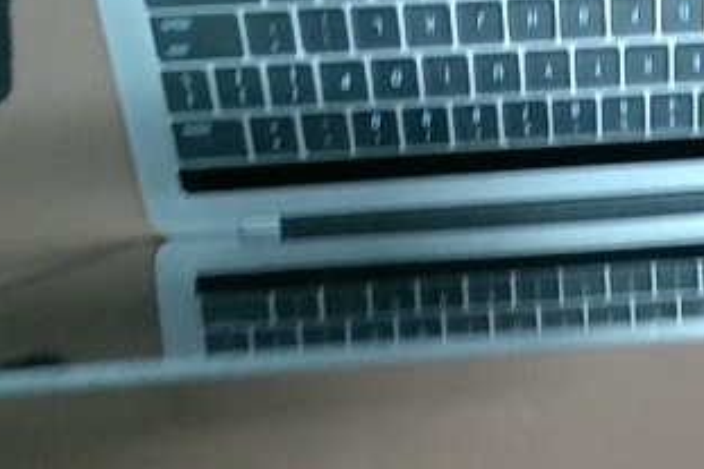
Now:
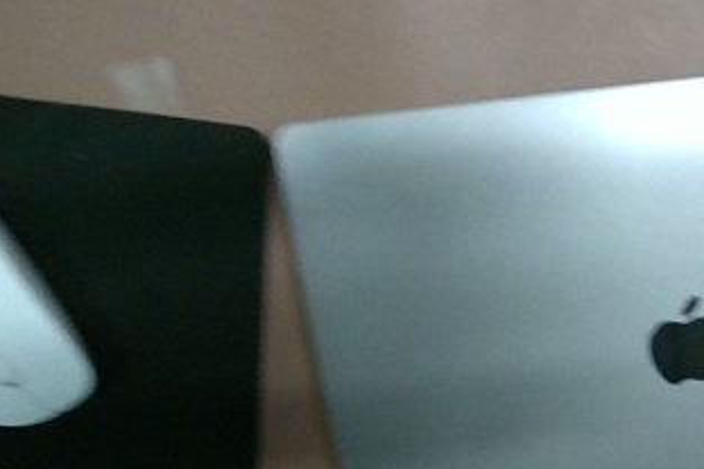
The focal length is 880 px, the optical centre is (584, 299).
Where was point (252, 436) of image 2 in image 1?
[0, 27]
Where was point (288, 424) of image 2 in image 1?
[46, 15]
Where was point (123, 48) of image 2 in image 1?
out of view
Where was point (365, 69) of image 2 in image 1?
out of view
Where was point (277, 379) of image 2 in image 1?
out of view
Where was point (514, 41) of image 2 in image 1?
out of view
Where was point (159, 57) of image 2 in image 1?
out of view
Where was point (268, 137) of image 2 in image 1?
out of view
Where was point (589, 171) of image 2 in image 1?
out of view
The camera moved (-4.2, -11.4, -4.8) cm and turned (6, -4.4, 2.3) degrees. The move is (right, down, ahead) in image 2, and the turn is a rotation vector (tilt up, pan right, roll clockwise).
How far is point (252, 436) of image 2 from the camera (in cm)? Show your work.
Match in image 1: (0, 27)
Lens distortion: small
Without the rotation = (0, 27) rotated by (-6, 4.4, -2.3) degrees = (97, 156)
Shift in y = 156 - 436 = -280 px
Pixels from centre = 156 - 299 = -143 px
Depth = (focal length * move down - pixels from centre * move ahead) / shift = (880 * (-11.4) - (-143) * (-4.8)) / (-280) = (-10032 - 686.4) / (-280) = -10718.4 / (-280) = 38.3 cm
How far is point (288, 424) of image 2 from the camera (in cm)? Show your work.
Match in image 1: (46, 15)
Lens distortion: small
Without the rotation = (46, 15) rotated by (-6, 4.4, -2.3) degrees = (139, 142)
Shift in y = 142 - 424 = -282 px
Pixels from centre = 142 - 299 = -157 px
Depth = (focal length * move down - pixels from centre * move ahead) / shift = (880 * (-11.4) - (-157) * (-4.8)) / (-282) = (-10032 - 753.6) / (-282) = -10785.6 / (-282) = 38.2 cm
